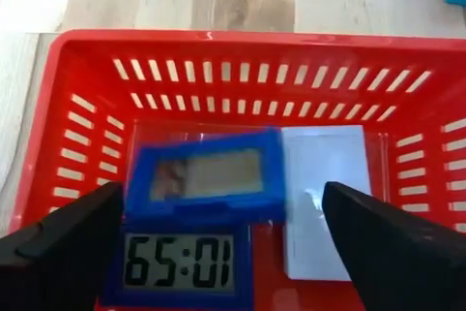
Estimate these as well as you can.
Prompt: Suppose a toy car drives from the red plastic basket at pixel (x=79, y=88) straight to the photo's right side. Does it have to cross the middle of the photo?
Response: yes

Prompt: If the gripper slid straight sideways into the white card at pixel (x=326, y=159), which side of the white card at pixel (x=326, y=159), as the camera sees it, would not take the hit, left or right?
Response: right

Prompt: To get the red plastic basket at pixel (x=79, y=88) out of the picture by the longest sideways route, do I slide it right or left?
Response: right

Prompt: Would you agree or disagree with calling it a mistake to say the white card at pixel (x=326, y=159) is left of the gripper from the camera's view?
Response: agree

